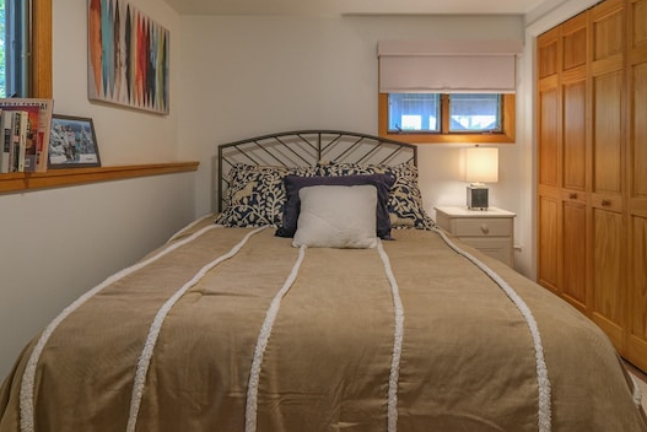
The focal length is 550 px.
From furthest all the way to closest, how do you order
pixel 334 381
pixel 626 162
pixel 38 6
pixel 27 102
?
1. pixel 626 162
2. pixel 38 6
3. pixel 27 102
4. pixel 334 381

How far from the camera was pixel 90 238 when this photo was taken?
2440mm

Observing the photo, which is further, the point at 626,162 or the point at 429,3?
the point at 429,3

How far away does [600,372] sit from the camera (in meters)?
1.38

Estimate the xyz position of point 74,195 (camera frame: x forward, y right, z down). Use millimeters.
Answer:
(2291, -1040, -84)

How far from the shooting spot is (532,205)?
3.95 m

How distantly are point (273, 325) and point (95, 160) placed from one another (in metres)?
1.56

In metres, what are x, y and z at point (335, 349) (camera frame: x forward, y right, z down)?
(1.40, 0.03, 0.34)

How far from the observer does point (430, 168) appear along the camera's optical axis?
4071mm

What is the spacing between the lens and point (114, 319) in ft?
4.83

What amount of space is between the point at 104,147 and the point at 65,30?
1.99ft

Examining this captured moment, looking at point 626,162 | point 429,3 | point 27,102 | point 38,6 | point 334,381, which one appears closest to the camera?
point 334,381

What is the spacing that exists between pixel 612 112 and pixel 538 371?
2084 millimetres

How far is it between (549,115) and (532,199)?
605mm

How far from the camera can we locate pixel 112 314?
58.8 inches

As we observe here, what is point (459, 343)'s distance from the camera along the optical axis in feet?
4.61

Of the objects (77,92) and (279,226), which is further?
(279,226)

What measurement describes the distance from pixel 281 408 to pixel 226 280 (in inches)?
22.9

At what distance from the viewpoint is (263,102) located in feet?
13.1

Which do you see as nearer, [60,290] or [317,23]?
[60,290]

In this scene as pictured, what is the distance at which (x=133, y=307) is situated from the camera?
1534 millimetres

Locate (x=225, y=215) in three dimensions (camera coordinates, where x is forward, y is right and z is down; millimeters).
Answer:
(3258, -582, -3)

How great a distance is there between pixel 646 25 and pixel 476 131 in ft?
5.13
